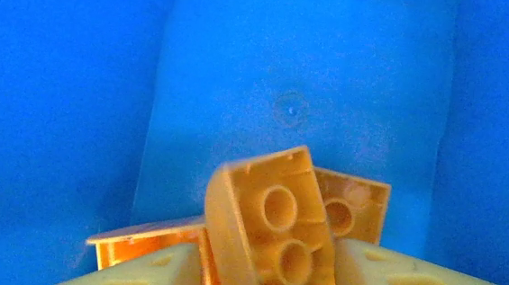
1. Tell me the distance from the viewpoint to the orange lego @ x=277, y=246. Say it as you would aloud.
Three inches
